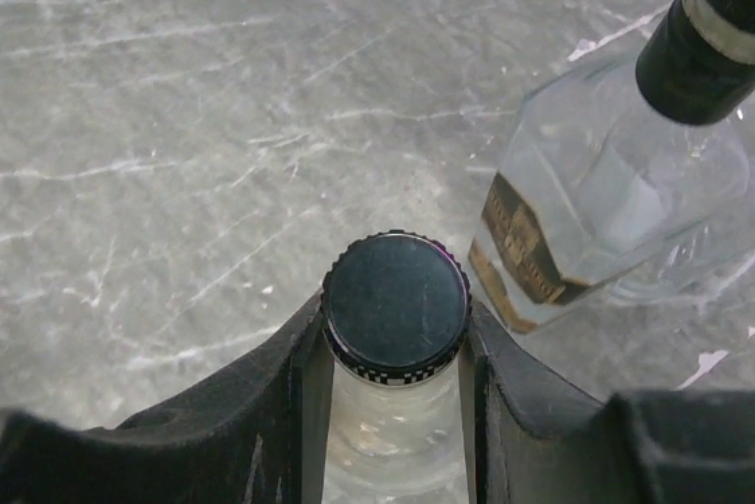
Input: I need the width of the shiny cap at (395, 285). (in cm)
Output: 2.7 centimeters.
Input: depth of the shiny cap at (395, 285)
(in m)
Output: 0.108 meters.
